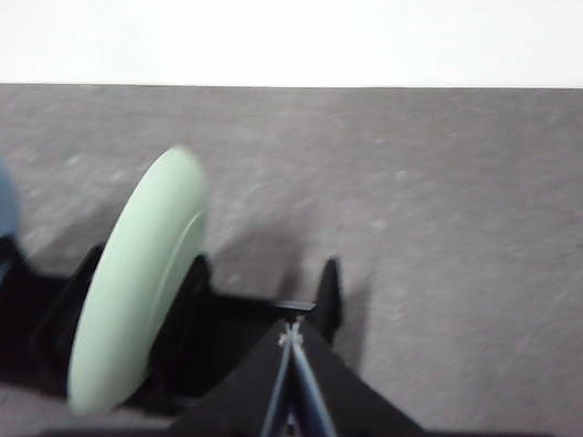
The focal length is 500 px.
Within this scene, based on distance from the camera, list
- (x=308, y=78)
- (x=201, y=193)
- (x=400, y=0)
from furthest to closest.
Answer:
1. (x=308, y=78)
2. (x=400, y=0)
3. (x=201, y=193)

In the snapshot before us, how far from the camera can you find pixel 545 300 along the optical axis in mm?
427

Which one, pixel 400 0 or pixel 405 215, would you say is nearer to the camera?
pixel 405 215

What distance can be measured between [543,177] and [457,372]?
0.858ft

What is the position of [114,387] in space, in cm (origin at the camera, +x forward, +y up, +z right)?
(31.5, -10.6, -11.1)

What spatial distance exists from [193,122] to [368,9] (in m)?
0.276

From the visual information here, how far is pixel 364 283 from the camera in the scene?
1.528 feet

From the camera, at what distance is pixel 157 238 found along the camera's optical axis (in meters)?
0.287

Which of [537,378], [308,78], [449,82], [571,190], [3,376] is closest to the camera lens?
[537,378]

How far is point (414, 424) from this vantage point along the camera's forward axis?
0.084 meters

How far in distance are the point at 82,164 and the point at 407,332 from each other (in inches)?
18.60

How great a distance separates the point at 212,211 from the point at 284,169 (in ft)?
0.340

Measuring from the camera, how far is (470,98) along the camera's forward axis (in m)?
0.667

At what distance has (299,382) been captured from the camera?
0.108m

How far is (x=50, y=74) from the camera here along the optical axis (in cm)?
84.3

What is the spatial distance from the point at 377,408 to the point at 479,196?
0.485 m

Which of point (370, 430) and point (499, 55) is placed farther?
point (499, 55)

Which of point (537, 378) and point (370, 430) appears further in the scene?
point (537, 378)

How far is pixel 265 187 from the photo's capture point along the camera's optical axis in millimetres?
586

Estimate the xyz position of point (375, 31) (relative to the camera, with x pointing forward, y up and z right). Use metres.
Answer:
(0.676, 0.246, 0.111)

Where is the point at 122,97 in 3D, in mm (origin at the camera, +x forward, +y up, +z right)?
(783, 185, -259)

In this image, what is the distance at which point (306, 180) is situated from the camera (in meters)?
0.586

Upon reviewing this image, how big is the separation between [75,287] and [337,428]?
370 mm
